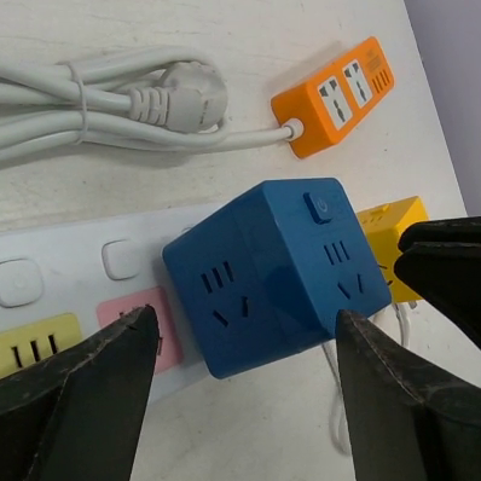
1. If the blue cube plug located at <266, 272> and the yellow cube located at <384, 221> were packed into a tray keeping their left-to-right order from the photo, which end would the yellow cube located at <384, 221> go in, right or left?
Right.
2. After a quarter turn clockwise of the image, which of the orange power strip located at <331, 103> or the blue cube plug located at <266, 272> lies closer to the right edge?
The orange power strip.
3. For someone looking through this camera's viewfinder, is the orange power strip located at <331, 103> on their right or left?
Right.
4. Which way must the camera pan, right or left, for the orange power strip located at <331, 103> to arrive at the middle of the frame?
Right.
